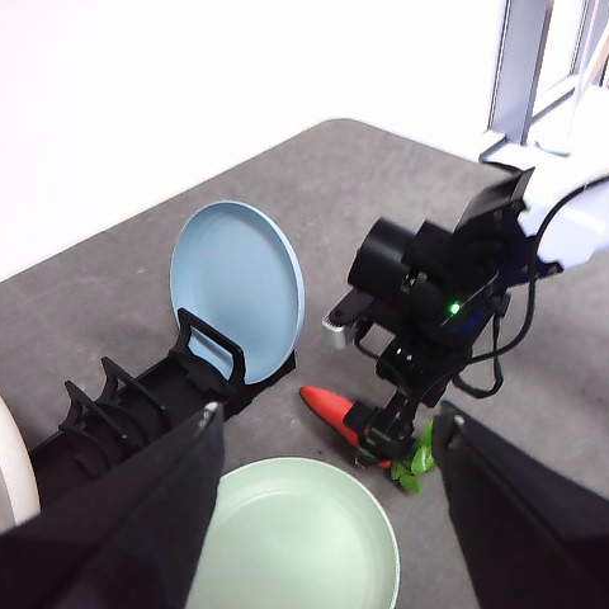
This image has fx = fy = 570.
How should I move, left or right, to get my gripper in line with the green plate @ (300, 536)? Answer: Left
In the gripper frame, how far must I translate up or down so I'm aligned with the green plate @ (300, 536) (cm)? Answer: 30.8 centimetres down
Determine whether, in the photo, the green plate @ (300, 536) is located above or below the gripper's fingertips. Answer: Below
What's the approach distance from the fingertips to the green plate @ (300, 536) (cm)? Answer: Approx. 30.3 centimetres
